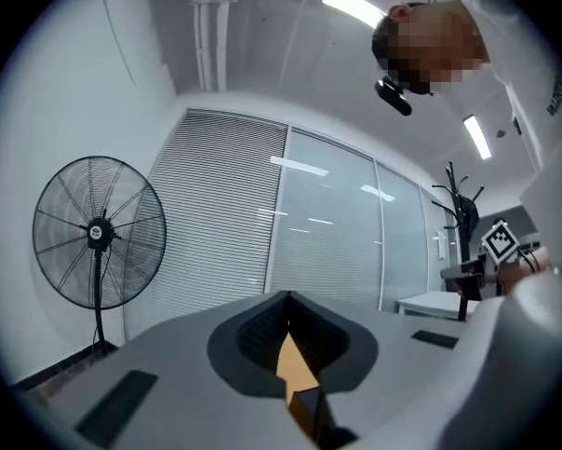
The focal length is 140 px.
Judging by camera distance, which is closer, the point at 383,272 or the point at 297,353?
the point at 297,353

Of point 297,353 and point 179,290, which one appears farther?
point 179,290

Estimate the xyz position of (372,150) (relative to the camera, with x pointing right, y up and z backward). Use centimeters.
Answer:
(107.9, 88.3, -136.2)

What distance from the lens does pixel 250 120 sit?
1.09 metres

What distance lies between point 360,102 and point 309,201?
161.0 cm

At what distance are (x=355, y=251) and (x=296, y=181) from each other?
74.1 centimetres

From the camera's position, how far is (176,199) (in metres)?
0.83

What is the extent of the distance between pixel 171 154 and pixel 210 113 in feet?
1.76

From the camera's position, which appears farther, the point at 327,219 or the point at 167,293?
the point at 327,219

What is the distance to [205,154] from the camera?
0.94 meters

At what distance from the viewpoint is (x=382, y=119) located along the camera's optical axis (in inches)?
55.78

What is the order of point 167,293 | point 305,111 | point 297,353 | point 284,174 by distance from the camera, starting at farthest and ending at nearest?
point 305,111
point 284,174
point 167,293
point 297,353

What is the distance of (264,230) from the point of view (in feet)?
3.06

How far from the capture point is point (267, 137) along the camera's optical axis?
1087mm

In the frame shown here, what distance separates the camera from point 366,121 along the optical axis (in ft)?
4.74

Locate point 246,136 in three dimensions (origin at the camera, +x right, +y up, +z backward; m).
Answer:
(-0.294, 0.742, -1.044)

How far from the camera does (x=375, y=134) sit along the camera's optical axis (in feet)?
4.76

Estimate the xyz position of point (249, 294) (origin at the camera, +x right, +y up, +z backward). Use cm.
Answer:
(-20.0, -44.7, -83.1)

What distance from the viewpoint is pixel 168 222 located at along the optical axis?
79.3 centimetres

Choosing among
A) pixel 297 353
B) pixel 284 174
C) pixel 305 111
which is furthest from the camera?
pixel 305 111

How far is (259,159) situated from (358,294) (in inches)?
52.99

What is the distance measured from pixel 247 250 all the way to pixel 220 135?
0.95 metres

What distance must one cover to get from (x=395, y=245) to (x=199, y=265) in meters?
1.70
